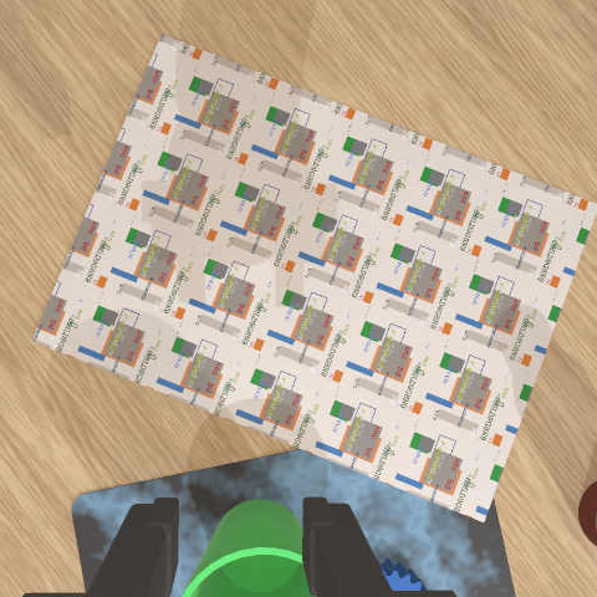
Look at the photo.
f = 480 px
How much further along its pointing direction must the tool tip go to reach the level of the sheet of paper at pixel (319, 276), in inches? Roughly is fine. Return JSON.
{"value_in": 6}
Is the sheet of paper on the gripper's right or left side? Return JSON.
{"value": "right"}
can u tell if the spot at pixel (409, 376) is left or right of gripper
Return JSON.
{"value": "right"}
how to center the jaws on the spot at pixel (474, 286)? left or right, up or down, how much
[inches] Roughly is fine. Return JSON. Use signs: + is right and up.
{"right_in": 6, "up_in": 3}
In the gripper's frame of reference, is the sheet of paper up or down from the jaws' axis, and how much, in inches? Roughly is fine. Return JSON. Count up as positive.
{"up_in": 3}
